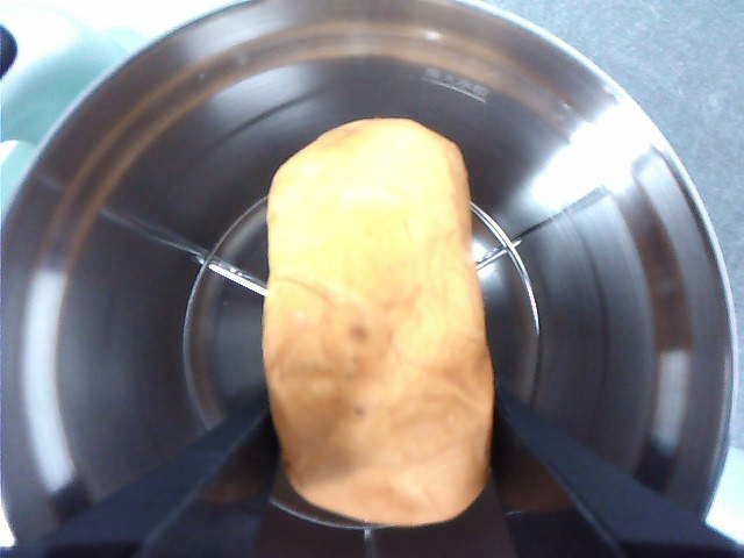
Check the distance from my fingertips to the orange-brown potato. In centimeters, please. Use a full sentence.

From the end effector fingertips to the orange-brown potato it is 3.6cm.

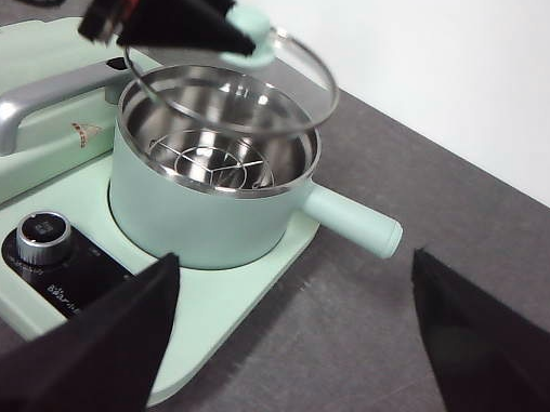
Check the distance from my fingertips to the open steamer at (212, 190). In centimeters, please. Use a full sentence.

From the end effector fingertips to the open steamer at (212, 190) it is 20.2cm.

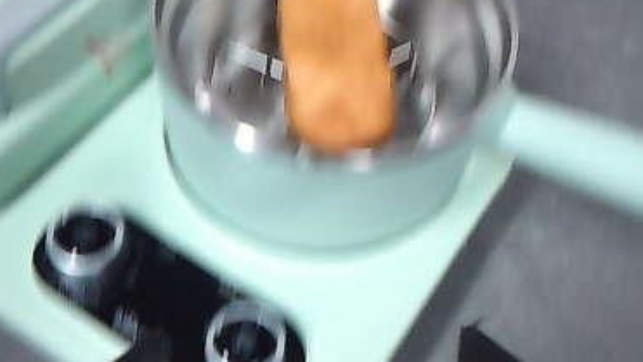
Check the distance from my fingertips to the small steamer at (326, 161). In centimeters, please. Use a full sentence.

From the end effector fingertips to the small steamer at (326, 161) it is 17.1cm.

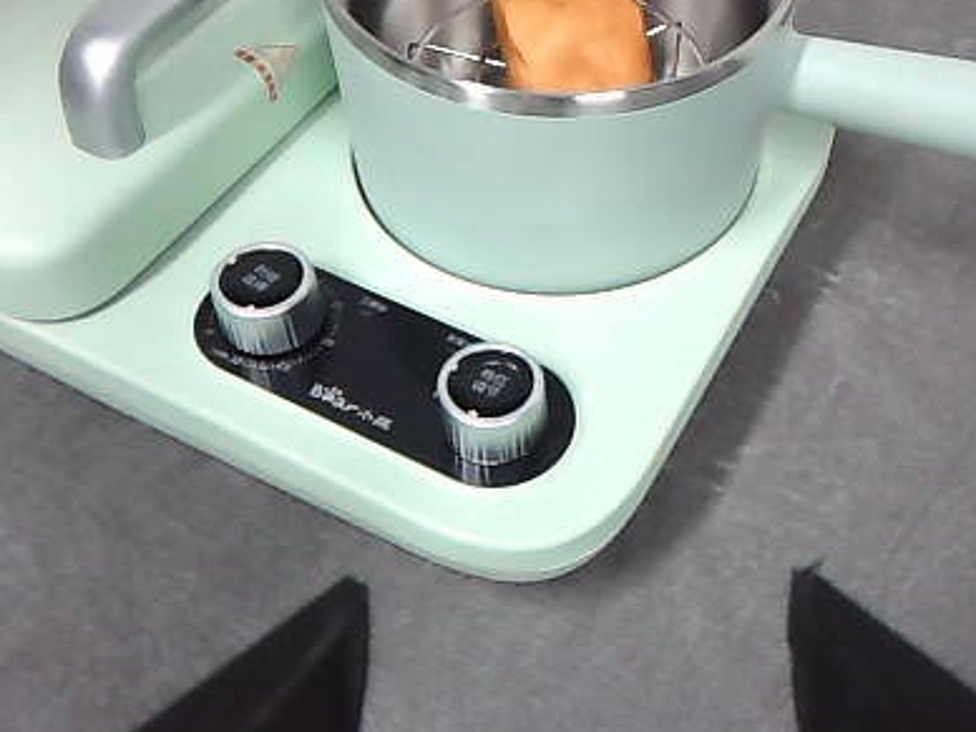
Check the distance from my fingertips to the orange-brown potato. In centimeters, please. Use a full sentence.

From the end effector fingertips to the orange-brown potato it is 27.4cm.

